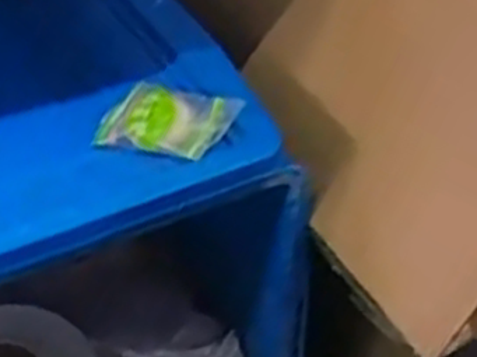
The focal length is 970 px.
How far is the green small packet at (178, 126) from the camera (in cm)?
73.0
